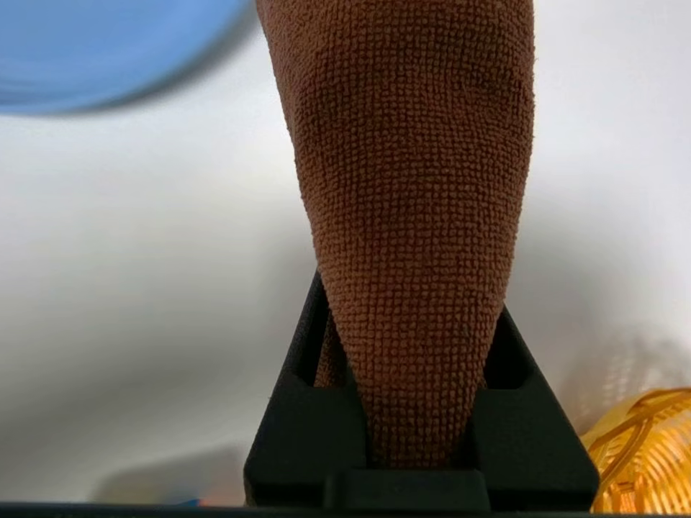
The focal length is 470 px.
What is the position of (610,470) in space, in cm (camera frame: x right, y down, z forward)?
(11.6, 9.2, 20.0)

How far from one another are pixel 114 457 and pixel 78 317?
0.060 metres

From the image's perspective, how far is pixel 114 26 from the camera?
0.204 m

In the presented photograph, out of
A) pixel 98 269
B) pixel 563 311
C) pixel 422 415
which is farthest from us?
pixel 563 311

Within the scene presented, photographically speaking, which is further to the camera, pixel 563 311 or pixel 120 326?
pixel 563 311

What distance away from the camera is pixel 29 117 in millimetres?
198

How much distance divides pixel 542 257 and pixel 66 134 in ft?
0.782

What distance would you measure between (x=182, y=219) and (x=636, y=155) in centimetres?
25.8

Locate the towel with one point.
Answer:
(414, 187)

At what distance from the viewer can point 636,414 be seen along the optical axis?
0.208 meters

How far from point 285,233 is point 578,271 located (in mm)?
163

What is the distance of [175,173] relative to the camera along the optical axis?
8.27 inches

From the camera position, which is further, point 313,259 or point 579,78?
point 579,78

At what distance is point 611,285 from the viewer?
262mm

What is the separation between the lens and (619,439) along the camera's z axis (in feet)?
0.694

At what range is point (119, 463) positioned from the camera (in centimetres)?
19.5

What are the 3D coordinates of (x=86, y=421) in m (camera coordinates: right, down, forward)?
(-0.107, 0.067, 0.194)

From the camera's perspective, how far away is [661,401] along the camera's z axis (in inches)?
8.23
